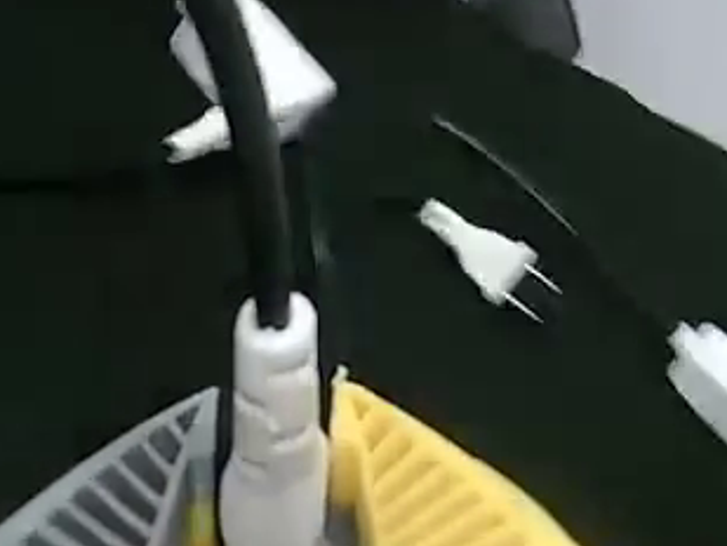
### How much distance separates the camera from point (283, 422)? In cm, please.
around 11.3 cm

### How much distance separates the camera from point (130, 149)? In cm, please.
around 32.4 cm

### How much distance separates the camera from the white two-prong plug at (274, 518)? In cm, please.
around 11.7 cm

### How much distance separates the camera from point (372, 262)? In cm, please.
around 35.8 cm

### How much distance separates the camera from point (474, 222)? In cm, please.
around 40.1 cm

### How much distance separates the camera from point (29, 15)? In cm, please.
around 33.0 cm

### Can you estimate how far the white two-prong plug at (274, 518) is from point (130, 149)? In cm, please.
around 22.6 cm

